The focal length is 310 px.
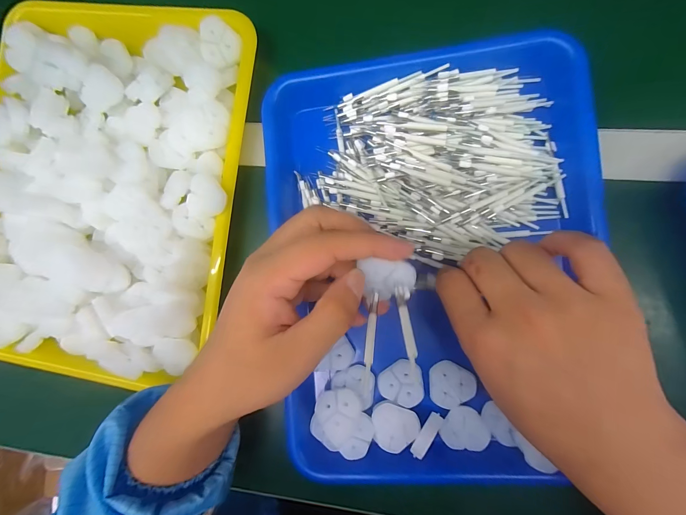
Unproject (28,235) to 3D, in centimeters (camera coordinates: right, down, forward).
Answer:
(-28.3, -2.0, 27.5)

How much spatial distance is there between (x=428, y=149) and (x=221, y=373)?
0.683ft

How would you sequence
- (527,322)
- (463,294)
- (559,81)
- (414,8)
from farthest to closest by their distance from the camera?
(414,8)
(559,81)
(463,294)
(527,322)

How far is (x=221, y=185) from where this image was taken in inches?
10.14

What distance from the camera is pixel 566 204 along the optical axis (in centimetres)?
23.7

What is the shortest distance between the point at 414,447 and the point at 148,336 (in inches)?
9.28

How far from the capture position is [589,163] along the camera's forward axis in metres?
0.223

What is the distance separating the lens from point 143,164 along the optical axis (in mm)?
260

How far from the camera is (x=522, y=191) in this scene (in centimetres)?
23.2

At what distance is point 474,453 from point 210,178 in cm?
30.9

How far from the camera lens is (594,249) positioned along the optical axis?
0.537 ft

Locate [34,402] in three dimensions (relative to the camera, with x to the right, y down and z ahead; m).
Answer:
(-0.533, 0.250, 0.528)

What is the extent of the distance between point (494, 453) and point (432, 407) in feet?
0.182

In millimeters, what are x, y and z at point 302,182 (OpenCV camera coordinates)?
(-35, -66, 268)

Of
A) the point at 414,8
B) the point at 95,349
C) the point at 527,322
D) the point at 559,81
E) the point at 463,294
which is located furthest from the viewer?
the point at 414,8

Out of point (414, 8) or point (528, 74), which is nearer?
point (528, 74)

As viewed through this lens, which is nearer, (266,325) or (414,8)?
(266,325)

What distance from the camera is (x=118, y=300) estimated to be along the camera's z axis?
0.839ft

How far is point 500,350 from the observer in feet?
0.536

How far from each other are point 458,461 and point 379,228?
7.75 inches

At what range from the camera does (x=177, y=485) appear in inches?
8.39

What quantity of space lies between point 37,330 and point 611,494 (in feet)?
1.418

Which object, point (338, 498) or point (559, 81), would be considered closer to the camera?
point (559, 81)
